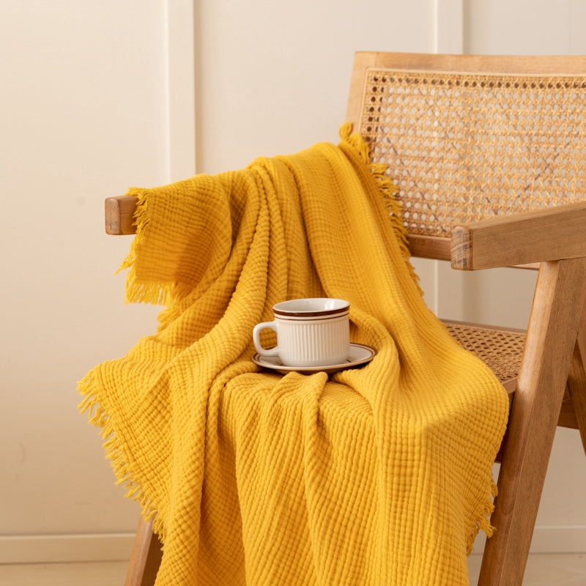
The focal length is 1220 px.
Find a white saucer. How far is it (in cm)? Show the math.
Position in the image: (351, 361)
Edge pixels: (255, 362), (373, 357)
Apparent span = sqrt((373 - 255)**2 + (362 - 357)**2) = 118 px
Actual span ~ 14.3 cm
Depth = focal length * actual span / apparent span = 1220 * 14.3 / 118 = 147.8 cm
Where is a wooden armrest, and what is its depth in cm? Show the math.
Position in the image: (120, 214)
Edge pixels: (118, 235), (122, 195)
Apparent span = sqrt((122 - 118)**2 + (235 - 195)**2) = 40 px
Actual span ~ 4.7 cm
Depth = focal length * actual span / apparent span = 1220 * 4.7 / 40 = 143.3 cm
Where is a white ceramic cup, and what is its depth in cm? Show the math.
Position in the image: (308, 332)
Edge pixels: (253, 338), (349, 327)
Apparent span = sqrt((349 - 253)**2 + (338 - 327)**2) = 97 px
Actual span ~ 11.3 cm
Depth = focal length * actual span / apparent span = 1220 * 11.3 / 97 = 142.1 cm
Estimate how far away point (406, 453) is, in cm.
126.3
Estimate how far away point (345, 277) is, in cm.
161.3
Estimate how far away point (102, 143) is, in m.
1.919
